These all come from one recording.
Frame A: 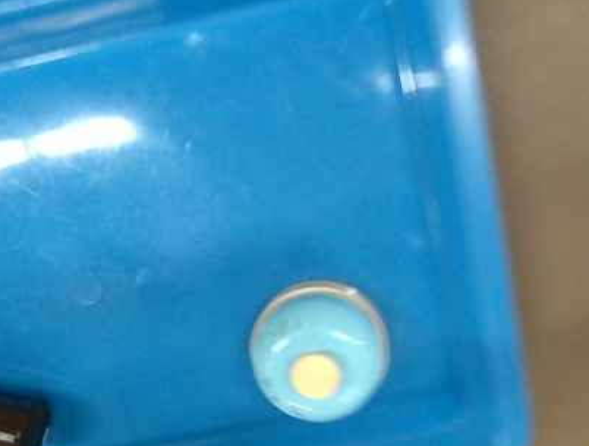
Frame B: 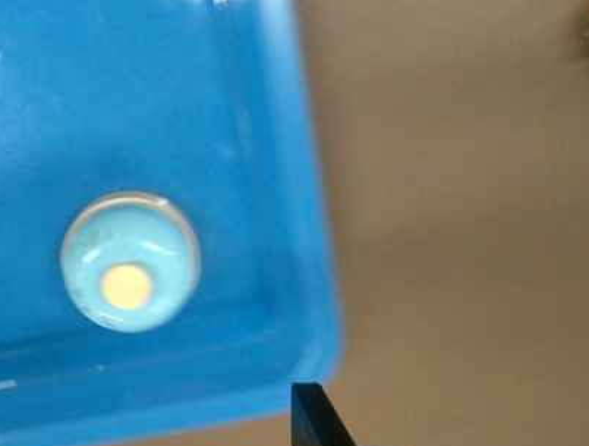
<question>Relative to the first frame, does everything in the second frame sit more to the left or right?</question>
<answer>left</answer>
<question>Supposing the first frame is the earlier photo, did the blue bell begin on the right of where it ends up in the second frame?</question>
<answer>yes</answer>
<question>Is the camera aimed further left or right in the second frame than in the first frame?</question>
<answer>right</answer>
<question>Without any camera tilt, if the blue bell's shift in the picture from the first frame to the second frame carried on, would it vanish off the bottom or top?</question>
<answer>top</answer>
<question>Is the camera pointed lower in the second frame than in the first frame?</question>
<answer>yes</answer>
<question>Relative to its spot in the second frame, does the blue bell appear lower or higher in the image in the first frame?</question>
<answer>lower</answer>
